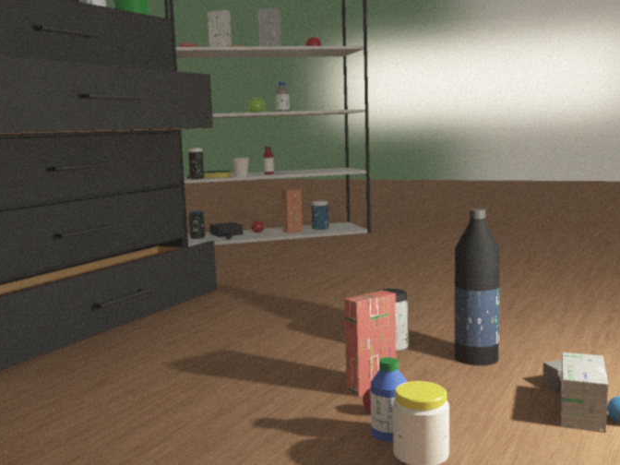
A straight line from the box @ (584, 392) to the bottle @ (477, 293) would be 1 foot long.
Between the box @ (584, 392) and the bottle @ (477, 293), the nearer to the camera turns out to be the box.
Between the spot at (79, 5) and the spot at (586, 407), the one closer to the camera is the spot at (586, 407).
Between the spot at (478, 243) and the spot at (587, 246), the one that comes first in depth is the spot at (478, 243).
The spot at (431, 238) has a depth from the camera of 9 feet.
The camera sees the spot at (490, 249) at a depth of 4 feet.
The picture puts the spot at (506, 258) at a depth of 8 feet.
